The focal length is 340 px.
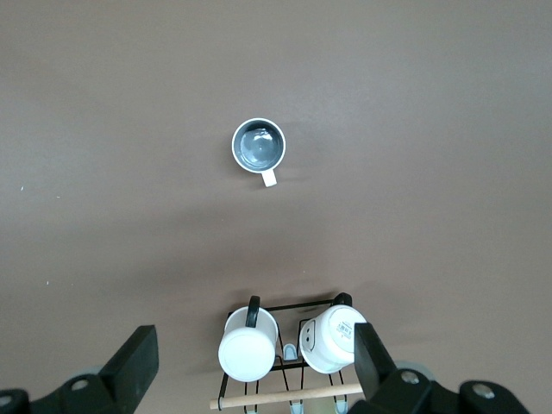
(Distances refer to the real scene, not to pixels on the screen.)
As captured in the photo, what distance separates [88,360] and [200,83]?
0.60 m

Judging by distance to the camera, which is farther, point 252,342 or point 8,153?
point 8,153

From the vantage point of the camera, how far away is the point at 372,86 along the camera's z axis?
1.896ft

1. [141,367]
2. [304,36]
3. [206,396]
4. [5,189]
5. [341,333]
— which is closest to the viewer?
[141,367]

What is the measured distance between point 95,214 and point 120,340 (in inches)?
10.26

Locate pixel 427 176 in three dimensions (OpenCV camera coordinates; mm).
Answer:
(272, -58, 608)

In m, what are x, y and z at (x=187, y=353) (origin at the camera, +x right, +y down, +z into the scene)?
(-0.184, 0.294, 0.674)

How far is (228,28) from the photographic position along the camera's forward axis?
22.03 inches

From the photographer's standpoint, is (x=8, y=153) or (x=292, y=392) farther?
(x=8, y=153)

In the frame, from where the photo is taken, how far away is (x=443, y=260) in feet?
2.09

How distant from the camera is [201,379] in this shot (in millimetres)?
686

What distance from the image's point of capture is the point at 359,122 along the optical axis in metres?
0.59

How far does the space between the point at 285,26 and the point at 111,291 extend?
58.5 centimetres

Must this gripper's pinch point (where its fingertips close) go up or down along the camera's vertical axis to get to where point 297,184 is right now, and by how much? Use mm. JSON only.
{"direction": "up", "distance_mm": 104}

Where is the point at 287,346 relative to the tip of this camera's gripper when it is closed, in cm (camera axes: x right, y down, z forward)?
(2.6, 16.6, 38.1)

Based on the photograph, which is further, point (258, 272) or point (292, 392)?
point (258, 272)

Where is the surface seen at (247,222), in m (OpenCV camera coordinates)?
(-0.056, 0.027, 0.624)

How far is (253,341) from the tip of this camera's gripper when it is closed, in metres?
0.38

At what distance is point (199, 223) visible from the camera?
62.4 cm

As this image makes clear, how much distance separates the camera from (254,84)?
0.58 m

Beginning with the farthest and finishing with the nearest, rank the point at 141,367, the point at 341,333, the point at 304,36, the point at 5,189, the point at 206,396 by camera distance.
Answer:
the point at 206,396 → the point at 5,189 → the point at 304,36 → the point at 341,333 → the point at 141,367

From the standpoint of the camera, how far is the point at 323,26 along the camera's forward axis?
0.56 meters

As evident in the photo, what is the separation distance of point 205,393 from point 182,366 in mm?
79

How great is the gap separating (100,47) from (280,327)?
1.989 ft

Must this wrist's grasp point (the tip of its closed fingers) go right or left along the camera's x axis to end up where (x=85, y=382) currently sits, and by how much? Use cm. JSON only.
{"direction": "left", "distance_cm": 5.0}

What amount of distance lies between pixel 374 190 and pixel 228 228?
27.9cm

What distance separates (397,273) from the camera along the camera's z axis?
2.109ft
